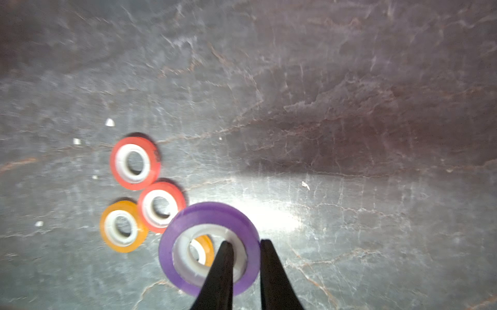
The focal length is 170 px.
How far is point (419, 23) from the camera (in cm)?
15.1
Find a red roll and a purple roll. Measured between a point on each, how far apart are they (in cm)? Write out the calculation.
Red roll: at (135, 182), depth ≈ 18.9 cm
Purple roll: at (214, 218), depth ≈ 8.9 cm
Gap in the image plane ≈ 10.4 cm
Depth gap = 18.9 − 8.9 = 10.0 cm
Straight-line distance = √(gap in the image plane² + depth gap²) = √(10.4² + 10.0²) = 14.4 cm
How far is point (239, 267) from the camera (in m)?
0.096
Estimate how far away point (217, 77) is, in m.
0.176
